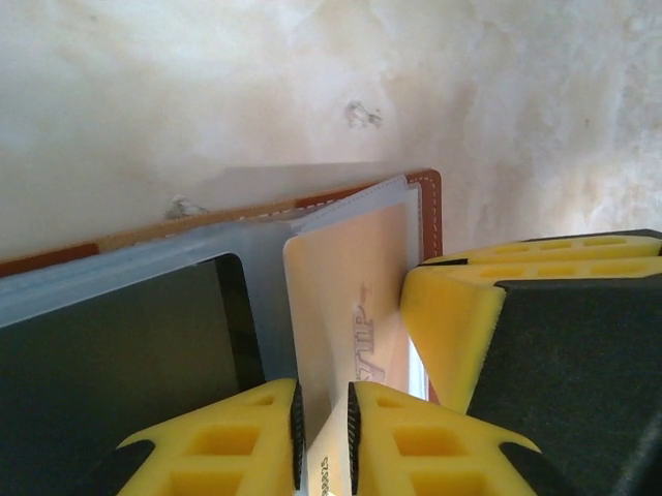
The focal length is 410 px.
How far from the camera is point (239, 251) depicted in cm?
8.9

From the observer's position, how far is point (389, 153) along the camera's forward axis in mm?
121

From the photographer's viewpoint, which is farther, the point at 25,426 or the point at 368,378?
the point at 368,378

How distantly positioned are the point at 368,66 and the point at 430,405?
0.086 metres

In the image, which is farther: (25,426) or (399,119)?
(399,119)

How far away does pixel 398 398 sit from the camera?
80mm

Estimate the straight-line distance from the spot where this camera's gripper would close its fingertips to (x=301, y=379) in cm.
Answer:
0.8

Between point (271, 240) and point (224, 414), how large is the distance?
37mm

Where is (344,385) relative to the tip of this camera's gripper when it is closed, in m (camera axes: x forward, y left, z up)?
(0.014, -0.005, -0.001)

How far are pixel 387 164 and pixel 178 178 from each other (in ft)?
0.203

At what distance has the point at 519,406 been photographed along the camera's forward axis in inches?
3.38

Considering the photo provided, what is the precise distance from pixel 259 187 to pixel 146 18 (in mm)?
40

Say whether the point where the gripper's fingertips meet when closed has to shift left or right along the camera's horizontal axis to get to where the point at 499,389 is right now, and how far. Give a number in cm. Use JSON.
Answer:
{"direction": "right", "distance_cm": 3.7}

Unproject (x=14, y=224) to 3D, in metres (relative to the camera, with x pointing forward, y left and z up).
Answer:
(0.069, 0.053, 0.005)

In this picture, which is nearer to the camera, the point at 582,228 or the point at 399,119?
the point at 399,119

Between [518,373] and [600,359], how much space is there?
0.050ft

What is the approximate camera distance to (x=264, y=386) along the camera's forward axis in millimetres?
84

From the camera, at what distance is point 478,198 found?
153mm

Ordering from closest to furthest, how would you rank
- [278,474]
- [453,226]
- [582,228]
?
1. [278,474]
2. [453,226]
3. [582,228]

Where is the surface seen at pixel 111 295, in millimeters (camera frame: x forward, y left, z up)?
(77, 41, -8)

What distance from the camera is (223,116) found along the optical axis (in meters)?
0.088

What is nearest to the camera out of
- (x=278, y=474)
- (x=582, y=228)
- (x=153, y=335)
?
(x=278, y=474)

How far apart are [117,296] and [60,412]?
2.3cm

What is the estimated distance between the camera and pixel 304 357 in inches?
3.67

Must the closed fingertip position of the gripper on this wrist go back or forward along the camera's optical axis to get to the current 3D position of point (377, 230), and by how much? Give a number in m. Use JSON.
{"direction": "forward", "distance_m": 0.019}

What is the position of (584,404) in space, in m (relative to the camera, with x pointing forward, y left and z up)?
(0.079, -0.051, -0.030)

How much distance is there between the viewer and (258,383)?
9.7cm
